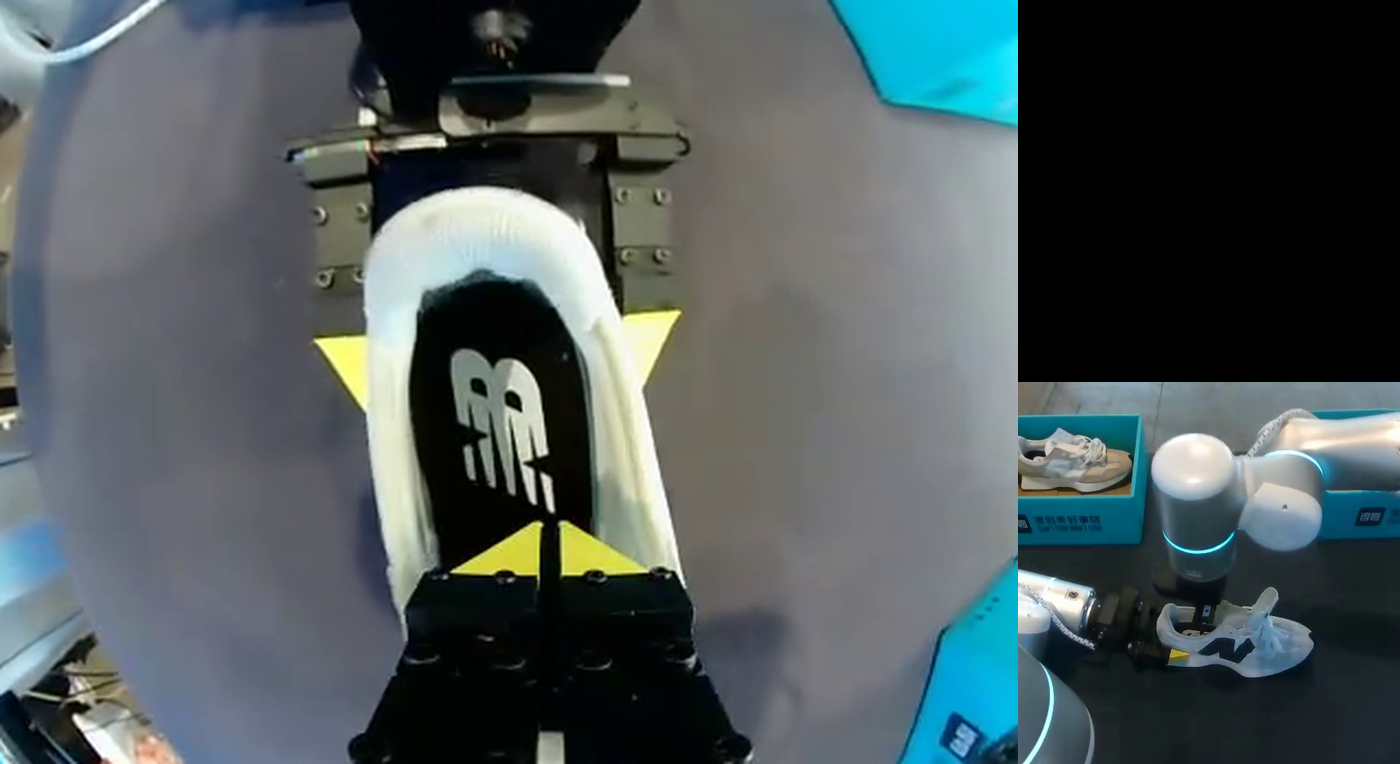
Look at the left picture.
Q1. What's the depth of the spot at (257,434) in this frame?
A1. 195 mm.

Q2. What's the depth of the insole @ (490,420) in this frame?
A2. 154 mm.

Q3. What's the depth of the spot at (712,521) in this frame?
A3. 198 mm.

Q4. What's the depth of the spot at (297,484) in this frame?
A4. 196 mm.

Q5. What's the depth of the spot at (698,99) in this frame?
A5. 184 mm.

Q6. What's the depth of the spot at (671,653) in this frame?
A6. 67 mm.

